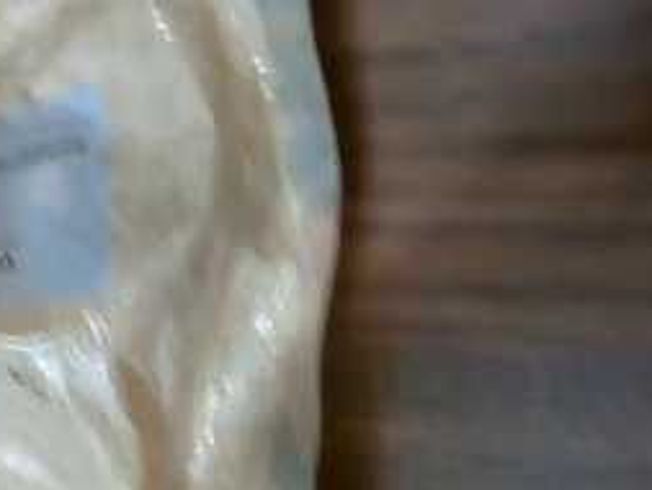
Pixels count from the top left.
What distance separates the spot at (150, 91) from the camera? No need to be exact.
Close to 12 centimetres.

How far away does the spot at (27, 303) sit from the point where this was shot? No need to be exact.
12 centimetres or so.

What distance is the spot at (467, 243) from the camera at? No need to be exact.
Around 13 centimetres.

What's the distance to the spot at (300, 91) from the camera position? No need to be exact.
Looks like 12 centimetres.

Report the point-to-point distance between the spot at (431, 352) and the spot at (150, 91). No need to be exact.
It comes to 6 centimetres.

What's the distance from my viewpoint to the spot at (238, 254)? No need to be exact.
Close to 13 centimetres.

